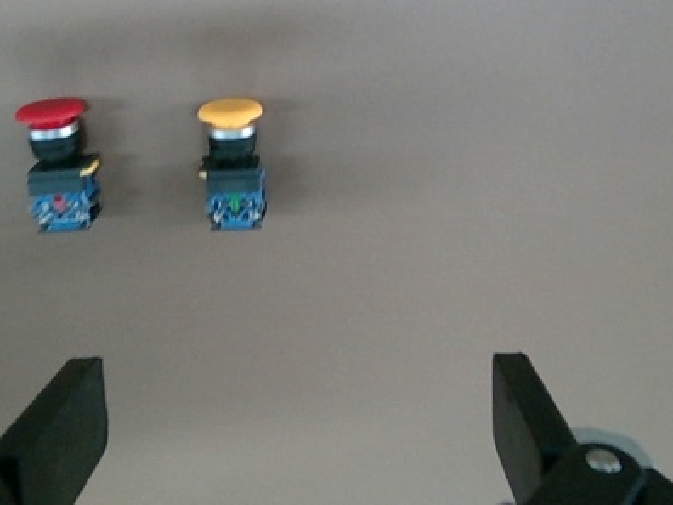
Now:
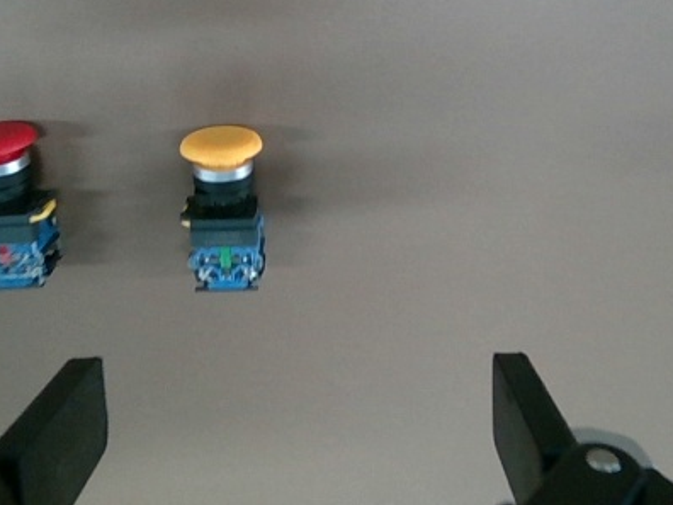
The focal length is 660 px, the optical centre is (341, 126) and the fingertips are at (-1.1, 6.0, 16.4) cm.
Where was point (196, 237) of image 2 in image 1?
[211, 185]
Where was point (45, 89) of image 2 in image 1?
[89, 72]
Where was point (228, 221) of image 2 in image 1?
[236, 172]
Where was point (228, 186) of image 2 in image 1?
[236, 143]
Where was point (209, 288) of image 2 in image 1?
[222, 228]
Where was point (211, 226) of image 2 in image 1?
[223, 176]
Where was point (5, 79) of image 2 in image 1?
[58, 64]
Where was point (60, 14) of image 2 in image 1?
[100, 13]
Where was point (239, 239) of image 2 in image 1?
[245, 186]
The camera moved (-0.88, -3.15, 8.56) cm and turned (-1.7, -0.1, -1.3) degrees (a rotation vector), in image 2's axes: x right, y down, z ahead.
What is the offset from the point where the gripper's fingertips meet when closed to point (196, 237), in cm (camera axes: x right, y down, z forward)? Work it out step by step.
Match in image 1: (211, 185)
Lens distortion: small
Without the rotation = (211, 185) rotated by (1.7, 0.1, 1.3) degrees = (211, 162)
Disparity in y = 162 - 237 = -75 px
Pixels from centre = 162 - 126 = 36 px
Depth = (focal length * move down - pixels from centre * move ahead) / disparity = (660 * (-3.15) - 36 * 8.56) / (-75) = (-2079 - 308.16) / (-75) = -2387.16 / (-75) = 31.8 cm
Right of the camera = (x - centre x) * depth / focal length = (196 - 341) * 31.8 / 660 = -7.0 cm
Down from the camera = (y - centre y) * depth / focal length = (237 - 126) * 31.8 / 660 = 5.3 cm
From the fingertips = (right, down, depth) - fingertips = (-7.0, 5.3, 31.8) - (-1.1, 6.0, 16.4) = (-5.9, -0.7, 15.4) cm
If I closed now, would that point be between the fingertips? no
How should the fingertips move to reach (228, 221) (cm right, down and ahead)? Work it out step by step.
Match in image 1: (236, 172)
Lens distortion: small
Without the rotation = (236, 172) rotated by (1.7, 0.1, 1.3) degrees = (237, 150)
Disparity in y = 150 - 221 = -71 px
Pixels from centre = 150 - 126 = 24 px
Depth = (focal length * move down - pixels from centre * move ahead) / disparity = (660 * (-3.15) - 24 * 8.56) / (-71) = (-2079 - 205.44) / (-71) = -2284.44 / (-71) = 32.2 cm
Right of the camera = (x - centre x) * depth / focal length = (228 - 341) * 32.2 / 660 = -5.5 cm
Down from the camera = (y - centre y) * depth / focal length = (221 - 126) * 32.2 / 660 = 4.6 cm
From the fingertips = (right, down, depth) - fingertips = (-5.5, 4.6, 32.2) - (-1.1, 6.0, 16.4) = (-4.4, -1.4, 15.8) cm
If I closed now, would that point be between the fingertips? no
